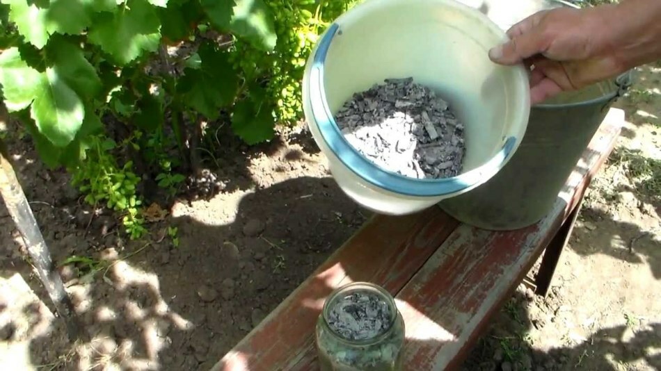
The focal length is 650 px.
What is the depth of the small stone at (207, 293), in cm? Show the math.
Opposite edges: (197, 293), (217, 293)
Actual size ≈ 6.7 cm
Size in the image = 217 - 197 = 20 px
Depth = focal length * actual size / size in the image = 650 * 6.7 / 20 = 217.8 cm
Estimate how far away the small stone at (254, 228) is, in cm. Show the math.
Opposite edges: (242, 227), (264, 227)
Actual size ≈ 7.7 cm
Size in the image = 264 - 242 = 22 px
Depth = focal length * actual size / size in the image = 650 * 7.7 / 22 = 227.5 cm
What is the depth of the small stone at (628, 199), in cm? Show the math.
Opposite edges: (619, 200), (639, 200)
Actual size ≈ 8.6 cm
Size in the image = 639 - 619 = 20 px
Depth = focal length * actual size / size in the image = 650 * 8.6 / 20 = 279.5 cm
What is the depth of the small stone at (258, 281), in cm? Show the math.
Opposite edges: (249, 280), (271, 280)
Actual size ≈ 7.6 cm
Size in the image = 271 - 249 = 22 px
Depth = focal length * actual size / size in the image = 650 * 7.6 / 22 = 224.5 cm
